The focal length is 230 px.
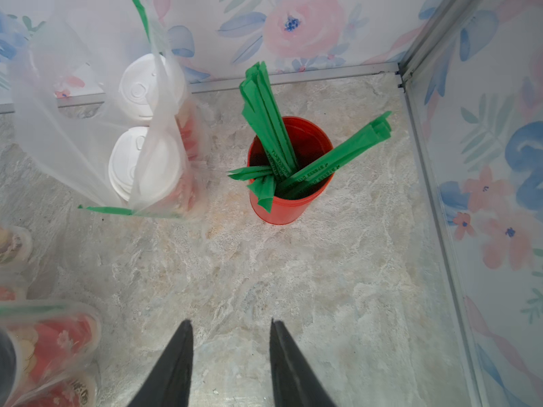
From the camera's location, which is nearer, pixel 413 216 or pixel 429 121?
pixel 413 216

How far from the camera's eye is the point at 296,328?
0.382m

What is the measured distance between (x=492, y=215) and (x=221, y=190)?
42.7 centimetres

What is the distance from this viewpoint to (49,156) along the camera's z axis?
160mm

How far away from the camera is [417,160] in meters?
0.480

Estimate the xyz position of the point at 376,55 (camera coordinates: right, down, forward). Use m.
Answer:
(0.210, -0.283, 0.508)

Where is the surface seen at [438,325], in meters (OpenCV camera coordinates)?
(0.253, 0.176, 0.400)

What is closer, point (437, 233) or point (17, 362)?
point (17, 362)

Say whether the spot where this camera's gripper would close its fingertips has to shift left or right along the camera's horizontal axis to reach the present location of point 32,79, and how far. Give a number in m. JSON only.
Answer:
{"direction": "left", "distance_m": 0.184}

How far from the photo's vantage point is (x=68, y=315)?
304 millimetres

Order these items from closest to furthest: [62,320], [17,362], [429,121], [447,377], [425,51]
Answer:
[17,362]
[62,320]
[447,377]
[425,51]
[429,121]

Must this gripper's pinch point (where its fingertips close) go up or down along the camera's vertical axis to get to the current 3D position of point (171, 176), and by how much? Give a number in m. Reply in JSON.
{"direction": "up", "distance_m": 0.080}

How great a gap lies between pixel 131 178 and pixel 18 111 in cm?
10.5

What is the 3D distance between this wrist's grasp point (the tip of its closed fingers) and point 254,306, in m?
0.311

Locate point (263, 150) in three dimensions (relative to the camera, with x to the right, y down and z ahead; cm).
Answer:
(-1.4, -6.8, 31.1)

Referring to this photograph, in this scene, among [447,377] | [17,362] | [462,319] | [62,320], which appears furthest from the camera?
[462,319]

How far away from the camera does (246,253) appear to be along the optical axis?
0.403m

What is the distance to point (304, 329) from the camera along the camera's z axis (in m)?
0.383

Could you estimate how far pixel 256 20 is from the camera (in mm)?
397

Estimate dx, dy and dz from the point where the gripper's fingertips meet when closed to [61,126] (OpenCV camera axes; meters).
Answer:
(-0.178, -0.117, 0.087)

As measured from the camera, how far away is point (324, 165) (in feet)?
0.888

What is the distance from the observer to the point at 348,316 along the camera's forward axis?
39.3 cm

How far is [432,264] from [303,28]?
1.439ft

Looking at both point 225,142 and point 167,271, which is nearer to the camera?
point 167,271

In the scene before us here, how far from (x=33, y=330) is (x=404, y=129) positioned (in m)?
0.645

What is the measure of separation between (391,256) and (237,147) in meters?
0.328

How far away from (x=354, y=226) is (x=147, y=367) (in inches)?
16.35
